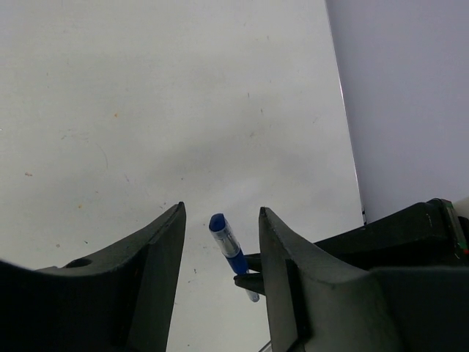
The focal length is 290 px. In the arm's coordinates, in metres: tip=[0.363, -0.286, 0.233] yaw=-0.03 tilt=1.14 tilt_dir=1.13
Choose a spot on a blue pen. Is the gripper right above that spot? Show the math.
Blue pen: pixel (218, 226)
Where the gripper would land: (99, 208)
Gap right in the image ≈ -0.007 m (measured parallel to the ground, though from here the point appears right of the landing spot)
Gap up in the image ≈ -0.007 m
Image right, in the arm's axes = (cos(yaw), sin(yaw)) = (cos(-0.03), sin(-0.03)) = (1.000, -0.030)
Image up, in the arm's axes = (-sin(yaw), cos(yaw)) = (0.030, 1.000)
Move = gap right × image right + gap up × image up = -0.007 × (1.000, -0.030) + (-0.007) × (0.030, 1.000) = (-0.007, -0.007) m
Goal = tip + move = (0.363, -0.286) + (-0.007, -0.007) = (0.356, -0.293) m
Distance to move = √((-0.007)² + (-0.007)²) = 0.010 m
Lined up (within 0.02 m)? 0.010 < 0.02, so yes
